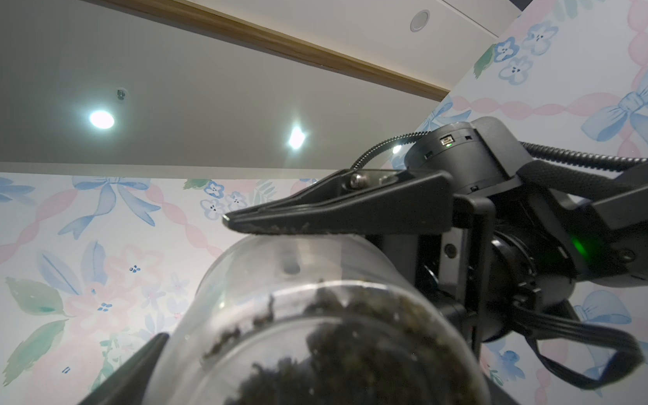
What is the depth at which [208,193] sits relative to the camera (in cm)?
65.3

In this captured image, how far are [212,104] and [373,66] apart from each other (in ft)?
3.949

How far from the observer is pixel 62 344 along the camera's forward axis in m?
0.379

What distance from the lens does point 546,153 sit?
17.8 cm

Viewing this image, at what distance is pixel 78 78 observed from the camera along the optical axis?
49.21 inches

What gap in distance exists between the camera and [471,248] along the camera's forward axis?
11.2 centimetres

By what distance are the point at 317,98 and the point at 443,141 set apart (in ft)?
6.323

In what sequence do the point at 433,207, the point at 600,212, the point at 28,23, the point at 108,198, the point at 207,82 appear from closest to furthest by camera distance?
the point at 433,207 → the point at 600,212 → the point at 108,198 → the point at 28,23 → the point at 207,82

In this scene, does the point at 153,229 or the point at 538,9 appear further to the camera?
the point at 538,9

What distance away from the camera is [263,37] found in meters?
1.472

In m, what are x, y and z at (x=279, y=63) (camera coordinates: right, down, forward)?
(-0.293, -0.837, 1.637)

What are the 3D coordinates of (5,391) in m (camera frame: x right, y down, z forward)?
(-0.436, 0.242, 0.326)

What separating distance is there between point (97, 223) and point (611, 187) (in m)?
0.695

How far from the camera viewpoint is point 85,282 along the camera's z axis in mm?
431

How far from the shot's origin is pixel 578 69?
56.1 centimetres

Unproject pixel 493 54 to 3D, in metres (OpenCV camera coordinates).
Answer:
(0.417, -0.345, 0.676)

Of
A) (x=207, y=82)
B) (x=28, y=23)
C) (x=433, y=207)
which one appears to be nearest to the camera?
(x=433, y=207)

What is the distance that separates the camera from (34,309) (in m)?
0.379

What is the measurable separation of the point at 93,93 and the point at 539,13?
190.9 cm

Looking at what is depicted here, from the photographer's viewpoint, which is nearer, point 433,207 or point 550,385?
point 433,207

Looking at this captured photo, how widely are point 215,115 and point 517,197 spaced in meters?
1.866

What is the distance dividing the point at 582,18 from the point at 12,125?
2332 mm

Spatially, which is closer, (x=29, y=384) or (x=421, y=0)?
(x=29, y=384)
